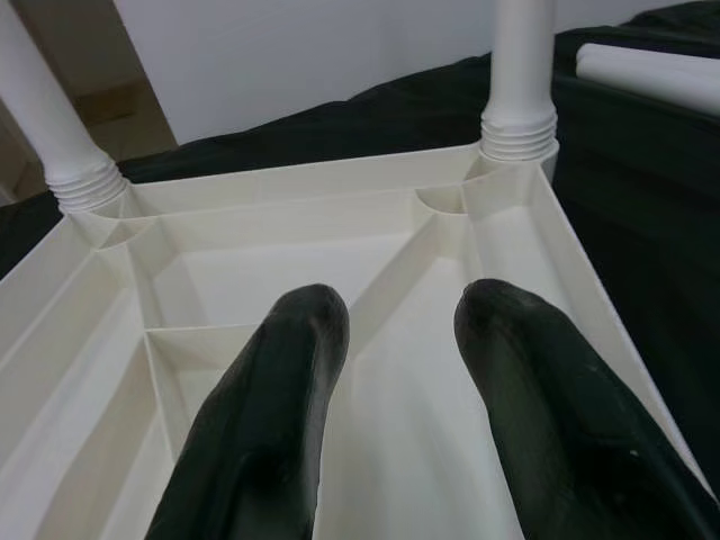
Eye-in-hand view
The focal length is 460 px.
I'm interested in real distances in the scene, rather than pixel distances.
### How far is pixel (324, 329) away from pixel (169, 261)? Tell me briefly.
Taking depth into account, pixel (324, 329) and pixel (169, 261) are 228mm apart.

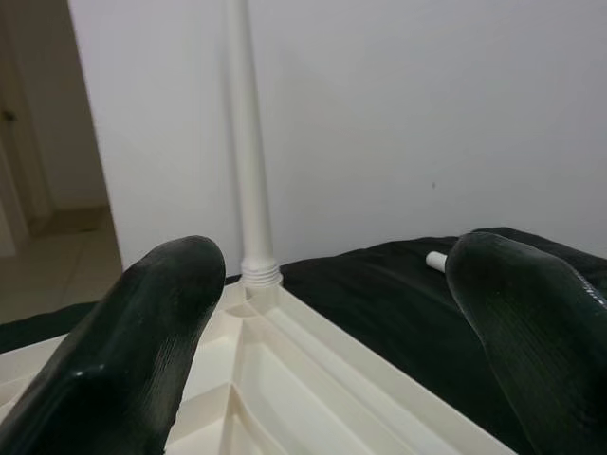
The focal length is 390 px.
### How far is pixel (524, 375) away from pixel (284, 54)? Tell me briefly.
Taking depth into account, pixel (524, 375) and pixel (284, 54) are 448mm apart.

